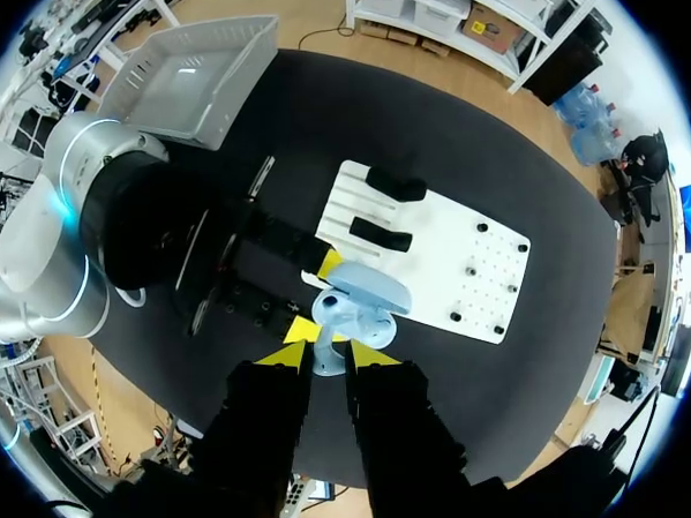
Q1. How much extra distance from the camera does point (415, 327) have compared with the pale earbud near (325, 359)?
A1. 186 mm

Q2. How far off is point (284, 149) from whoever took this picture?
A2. 292 mm

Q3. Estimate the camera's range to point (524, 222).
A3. 293 mm

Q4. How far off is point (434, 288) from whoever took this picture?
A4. 286 mm

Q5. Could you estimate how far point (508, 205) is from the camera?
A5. 293 mm

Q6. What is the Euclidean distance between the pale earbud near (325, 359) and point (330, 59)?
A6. 411 mm

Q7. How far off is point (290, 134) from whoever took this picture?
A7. 292 mm

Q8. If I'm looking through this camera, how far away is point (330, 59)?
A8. 293 mm

